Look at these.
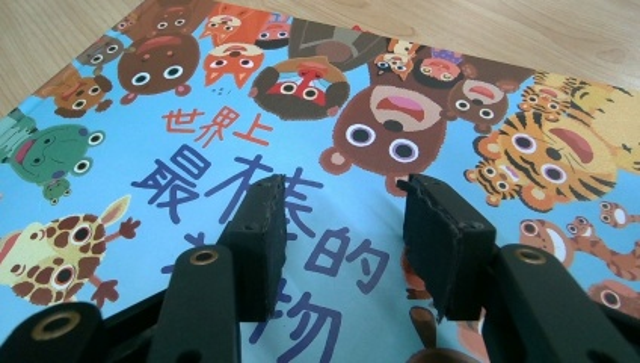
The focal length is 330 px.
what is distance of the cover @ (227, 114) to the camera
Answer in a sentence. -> It's 14.4 centimeters away.
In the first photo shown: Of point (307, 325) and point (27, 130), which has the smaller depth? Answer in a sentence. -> It's point (307, 325).
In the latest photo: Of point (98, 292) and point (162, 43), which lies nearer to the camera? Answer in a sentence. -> Point (98, 292) is nearer the lens.
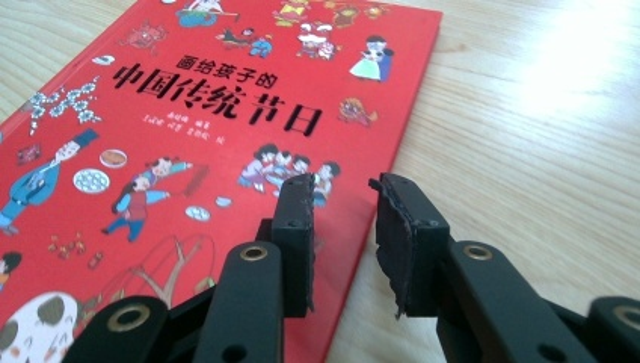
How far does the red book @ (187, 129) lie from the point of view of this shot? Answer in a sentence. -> The red book @ (187, 129) sits about 14.1 centimeters away.
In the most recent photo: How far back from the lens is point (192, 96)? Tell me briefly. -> 15.1 centimeters or so.
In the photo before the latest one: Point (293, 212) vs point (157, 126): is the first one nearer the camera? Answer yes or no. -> yes
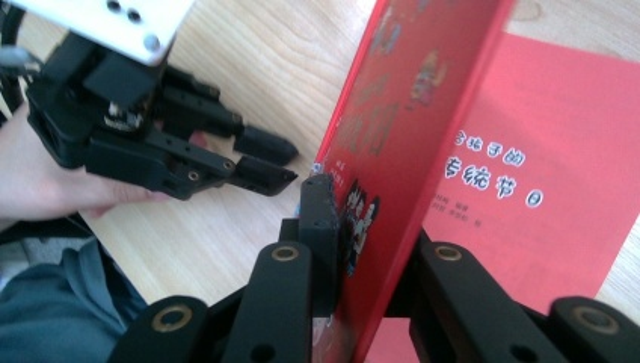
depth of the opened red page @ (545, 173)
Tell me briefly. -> 18.5 centimeters from the camera.
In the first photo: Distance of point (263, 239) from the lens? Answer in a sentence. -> The depth is 6.7 centimeters.
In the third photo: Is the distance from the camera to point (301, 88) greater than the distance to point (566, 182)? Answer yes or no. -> yes
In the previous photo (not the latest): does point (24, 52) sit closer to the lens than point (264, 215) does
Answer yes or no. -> no
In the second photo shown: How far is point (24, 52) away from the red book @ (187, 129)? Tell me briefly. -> Around 14.8 centimeters, point to point.
